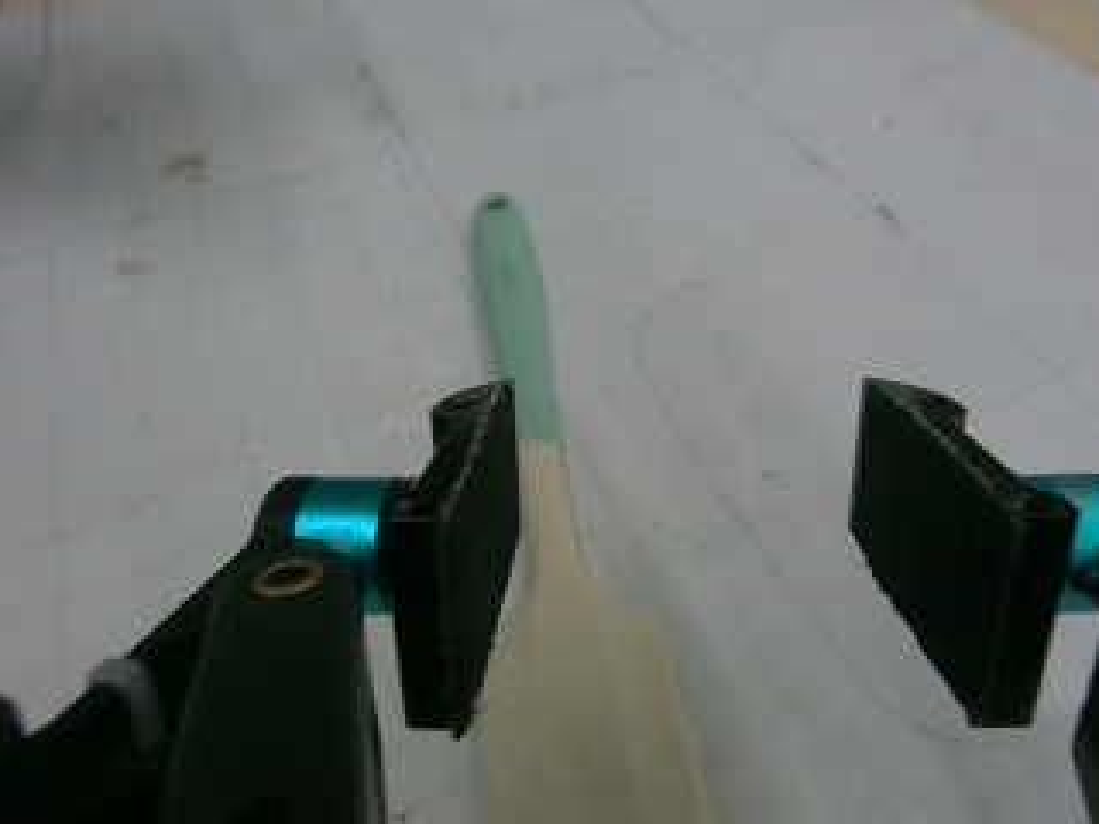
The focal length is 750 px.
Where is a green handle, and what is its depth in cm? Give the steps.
Pixel: (506, 269)
Opposite edges: (490, 324), (544, 314)
Size in pixels = sqrt((544 - 490)**2 + (324 - 314)**2) = 55 px
Real size ~ 1.6 cm
Distance = focal length * real size / size in pixels = 750 * 1.6 / 55 = 21.8 cm
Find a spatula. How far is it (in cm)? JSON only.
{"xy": [582, 722], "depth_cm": 15.0}
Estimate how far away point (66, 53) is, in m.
0.343
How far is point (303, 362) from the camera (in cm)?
21.7
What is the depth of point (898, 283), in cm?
22.6
